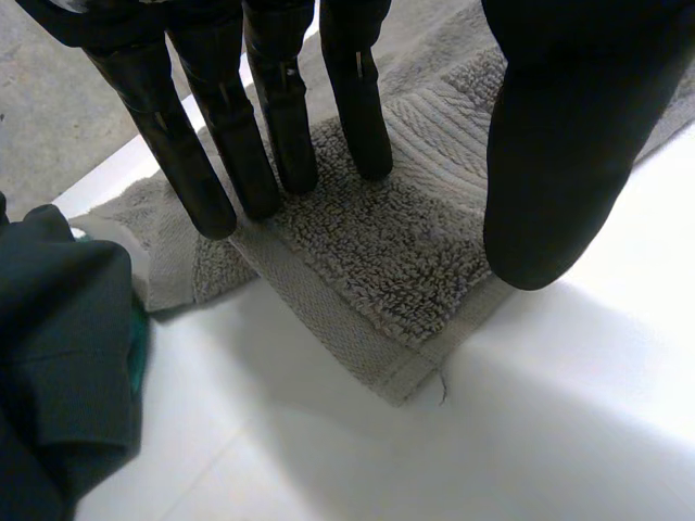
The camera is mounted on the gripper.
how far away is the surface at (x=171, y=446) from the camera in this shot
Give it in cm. 14.3
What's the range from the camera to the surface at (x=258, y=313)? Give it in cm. 16.8
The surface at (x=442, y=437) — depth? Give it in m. 0.107
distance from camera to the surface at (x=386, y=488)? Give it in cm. 10.5
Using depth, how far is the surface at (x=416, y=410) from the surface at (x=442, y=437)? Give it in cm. 1.1
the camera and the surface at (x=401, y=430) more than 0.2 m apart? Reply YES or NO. NO
